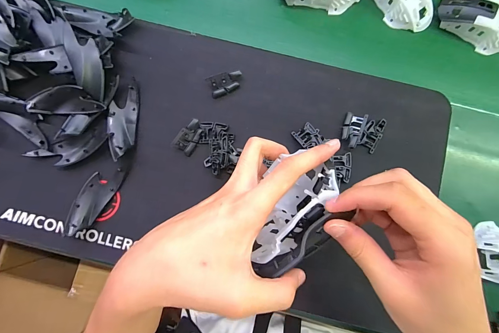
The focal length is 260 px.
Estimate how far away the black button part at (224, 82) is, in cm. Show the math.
Opposite edges: (209, 85), (242, 74)
True size ≈ 4.4 cm
Apparent size = sqrt((242 - 209)^2 + (85 - 74)^2) = 35 px
Distance = focal length * true size / apparent size = 260 * 4.4 / 35 = 32.7 cm
